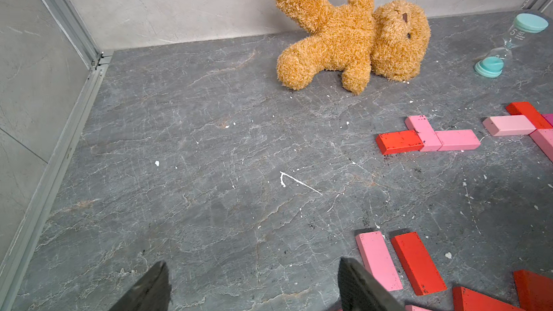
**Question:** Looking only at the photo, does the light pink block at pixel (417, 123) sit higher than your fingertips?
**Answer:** yes

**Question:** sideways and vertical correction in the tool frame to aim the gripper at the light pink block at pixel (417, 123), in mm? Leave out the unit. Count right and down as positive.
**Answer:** [+265, +42]

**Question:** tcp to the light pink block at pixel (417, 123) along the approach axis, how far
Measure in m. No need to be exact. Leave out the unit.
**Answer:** 0.28

